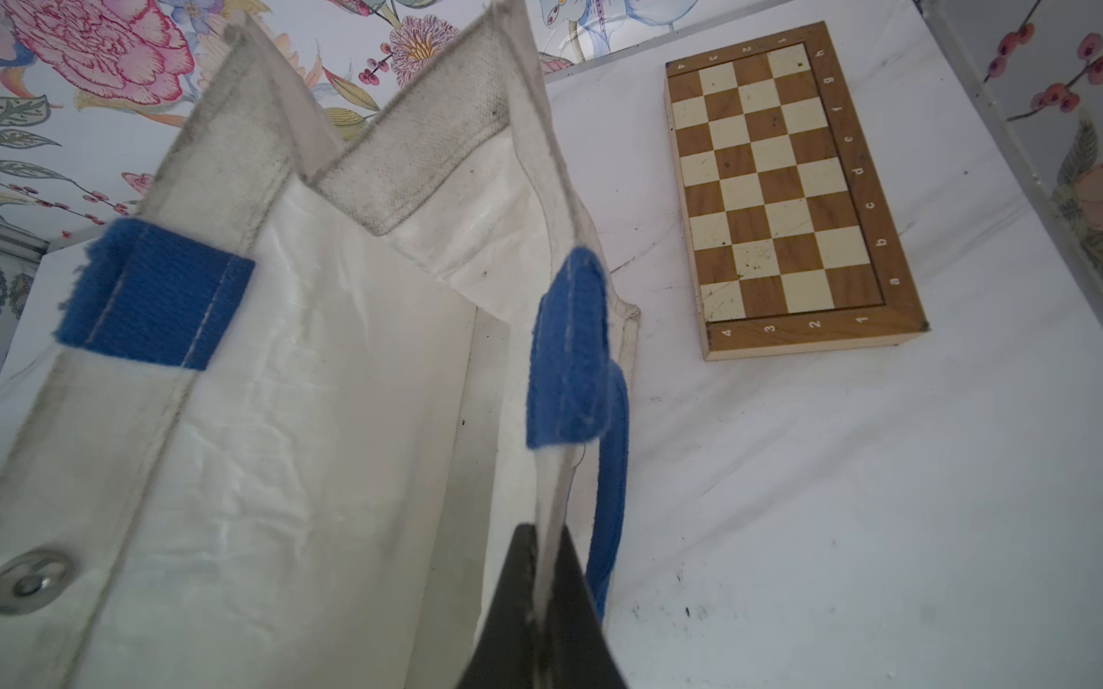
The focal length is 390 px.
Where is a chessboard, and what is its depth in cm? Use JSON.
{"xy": [798, 266], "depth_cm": 25.8}
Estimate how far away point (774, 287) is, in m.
0.259
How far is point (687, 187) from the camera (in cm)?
29.7
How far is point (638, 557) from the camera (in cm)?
26.3
